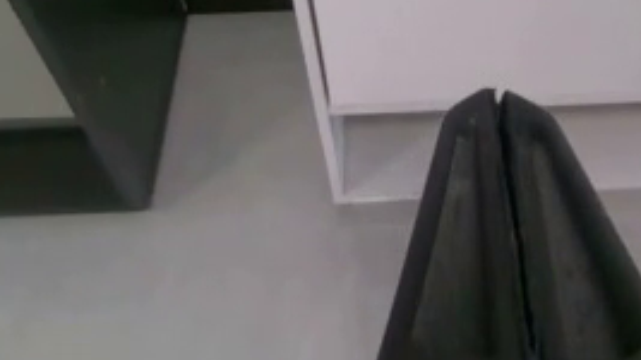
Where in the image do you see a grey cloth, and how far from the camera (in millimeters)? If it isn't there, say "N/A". N/A
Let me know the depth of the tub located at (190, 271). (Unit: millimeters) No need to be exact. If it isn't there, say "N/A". N/A
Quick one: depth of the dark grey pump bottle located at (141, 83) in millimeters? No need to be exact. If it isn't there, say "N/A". N/A
